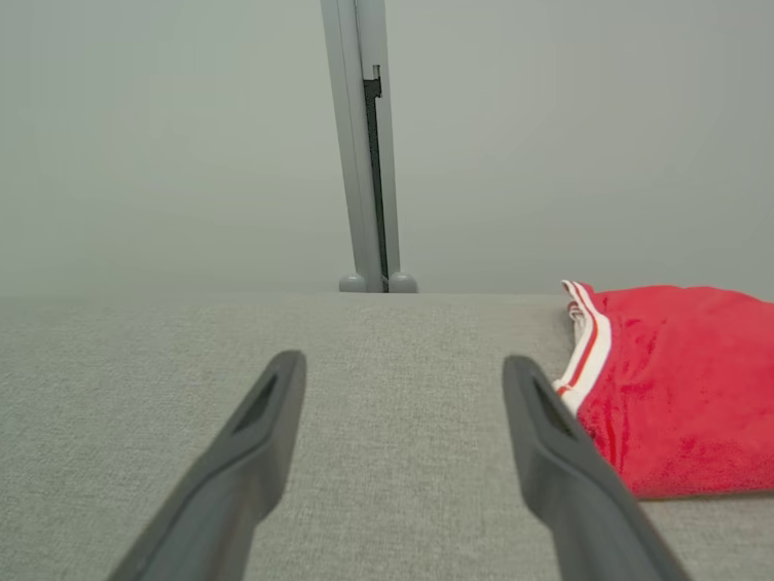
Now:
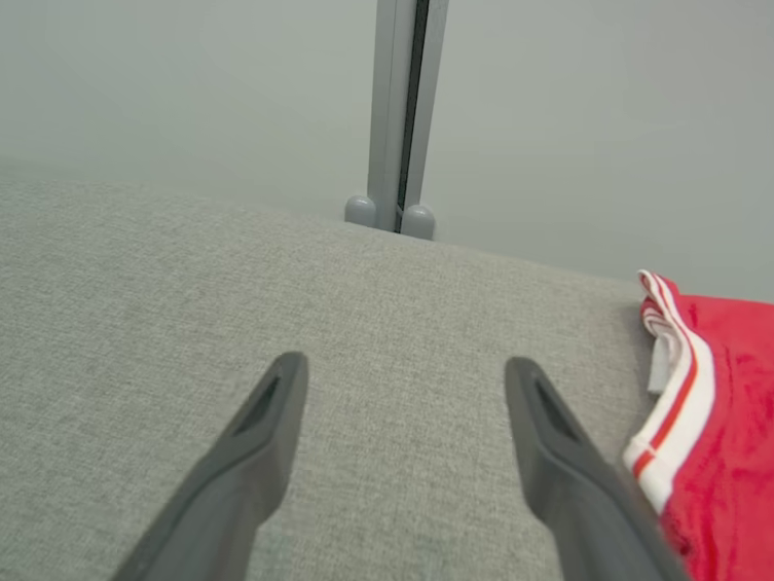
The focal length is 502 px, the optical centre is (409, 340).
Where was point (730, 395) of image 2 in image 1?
[621, 345]
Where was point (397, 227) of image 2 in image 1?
[385, 291]
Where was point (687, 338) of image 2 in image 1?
[592, 316]
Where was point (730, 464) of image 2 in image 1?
[619, 384]
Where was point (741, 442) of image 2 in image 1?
[629, 371]
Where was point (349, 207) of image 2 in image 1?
[342, 284]
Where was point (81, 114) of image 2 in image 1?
[109, 252]
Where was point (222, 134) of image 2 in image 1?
[229, 246]
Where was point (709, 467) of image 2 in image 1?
[607, 389]
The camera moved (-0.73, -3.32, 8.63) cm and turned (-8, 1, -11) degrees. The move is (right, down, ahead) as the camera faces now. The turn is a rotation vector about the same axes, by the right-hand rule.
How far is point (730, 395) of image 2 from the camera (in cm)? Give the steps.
Match in image 1: (621, 345)
Lens distortion: small
Corrected for the turn = (621, 345) rotated by (8, -1, 11) degrees = (613, 315)
Disparity in x = 613 - 730 = -117 px
Pixels from centre = 613 - 409 = 204 px
Depth = (focal length · move right - pixels from centre · move ahead) / disparity = (502 · (-0.73) - 204 · 8.63) / (-117) = (-366.46 - 1760.52) / (-117) = -2126.98 / (-117) = 18.2 cm
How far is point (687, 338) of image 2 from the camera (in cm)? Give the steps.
Match in image 1: (592, 316)
Lens distortion: small
Corrected for the turn = (592, 316) rotated by (8, -1, 11) degrees = (592, 281)
Disparity in x = 592 - 687 = -95 px
Pixels from centre = 592 - 409 = 183 px
Depth = (focal length · move right - pixels from centre · move ahead) / disparity = (502 · (-0.73) - 183 · 8.63) / (-95) = (-366.46 - 1579.29) / (-95) = -1945.75 / (-95) = 20.5 cm
